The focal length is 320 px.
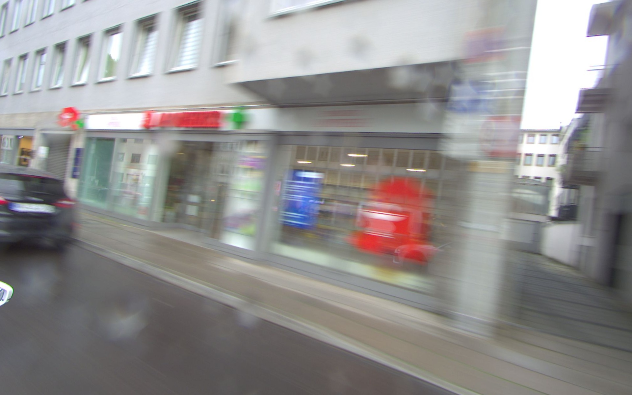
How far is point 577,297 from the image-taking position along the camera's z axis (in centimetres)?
842

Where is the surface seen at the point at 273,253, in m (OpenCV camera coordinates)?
(-0.97, 1.00, 7.17)

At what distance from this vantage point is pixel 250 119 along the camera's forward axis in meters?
7.60

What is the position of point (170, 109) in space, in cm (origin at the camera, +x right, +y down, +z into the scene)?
(-423, -268, 932)

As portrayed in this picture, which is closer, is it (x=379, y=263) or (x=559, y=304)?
(x=379, y=263)

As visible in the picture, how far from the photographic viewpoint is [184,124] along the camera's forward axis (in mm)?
8749

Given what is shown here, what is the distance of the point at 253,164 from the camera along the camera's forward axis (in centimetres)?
720

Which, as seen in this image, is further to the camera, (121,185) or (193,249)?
(121,185)

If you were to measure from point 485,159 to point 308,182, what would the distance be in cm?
355

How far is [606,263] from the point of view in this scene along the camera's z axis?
10.4 metres

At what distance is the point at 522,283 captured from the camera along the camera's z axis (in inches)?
373

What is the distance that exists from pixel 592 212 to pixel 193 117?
53.2 ft

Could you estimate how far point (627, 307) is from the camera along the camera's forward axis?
25.8 feet

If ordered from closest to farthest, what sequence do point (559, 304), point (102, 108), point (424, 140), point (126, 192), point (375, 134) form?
point (424, 140), point (375, 134), point (559, 304), point (126, 192), point (102, 108)

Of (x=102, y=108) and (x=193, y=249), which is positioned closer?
(x=193, y=249)

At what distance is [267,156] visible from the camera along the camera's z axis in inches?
273

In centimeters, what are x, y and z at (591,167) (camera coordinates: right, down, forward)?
(1072, -146, 1273)

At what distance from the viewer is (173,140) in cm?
913

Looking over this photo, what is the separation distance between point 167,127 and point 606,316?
37.4 ft

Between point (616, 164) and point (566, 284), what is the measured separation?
4.25 meters

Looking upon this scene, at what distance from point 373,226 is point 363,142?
153 cm

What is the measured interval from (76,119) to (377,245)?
1185 cm

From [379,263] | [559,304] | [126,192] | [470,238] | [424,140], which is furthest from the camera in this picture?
[126,192]
